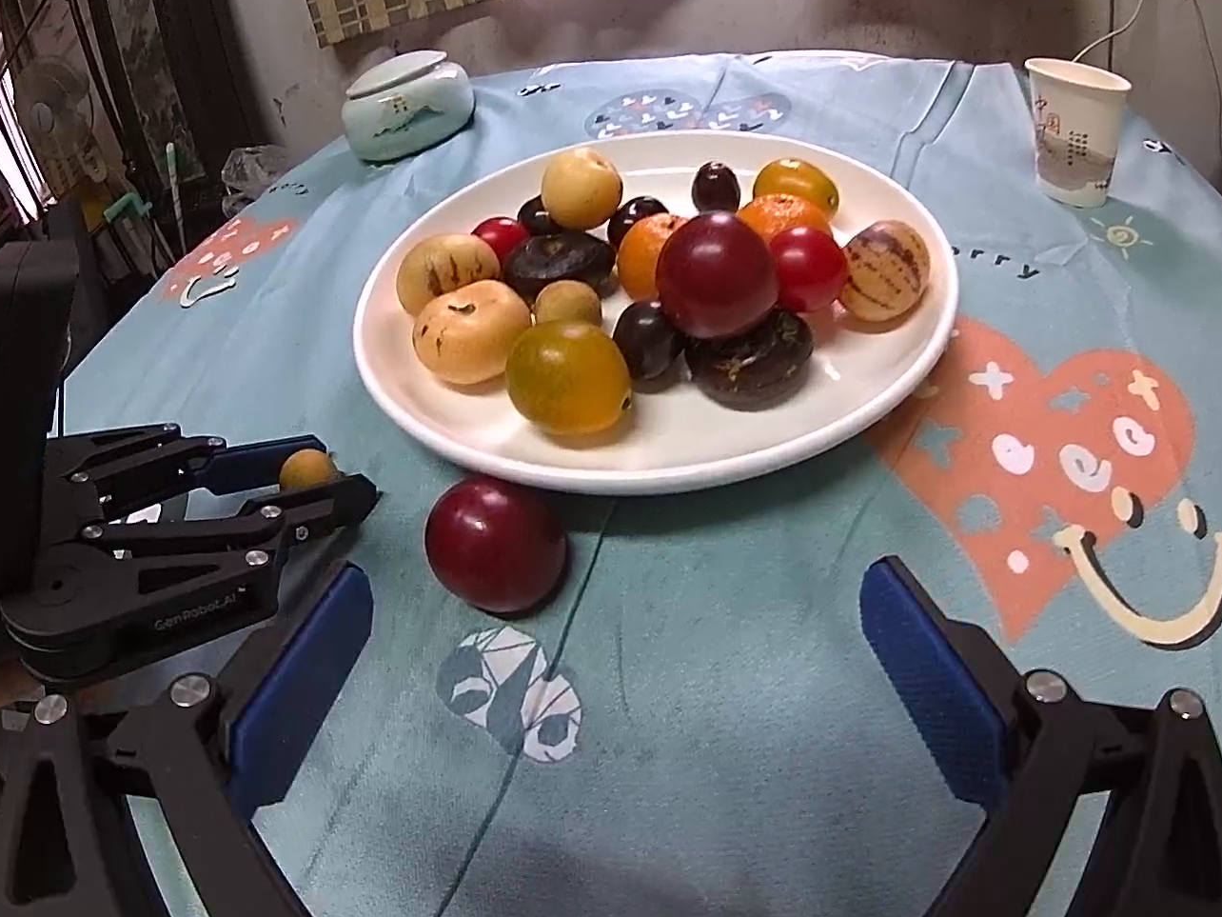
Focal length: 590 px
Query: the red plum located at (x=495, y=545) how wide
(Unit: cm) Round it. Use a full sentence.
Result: The red plum located at (x=495, y=545) has a width of 4 cm.
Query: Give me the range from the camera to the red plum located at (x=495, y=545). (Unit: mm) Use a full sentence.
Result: The red plum located at (x=495, y=545) appears at a camera distance of 150 mm.
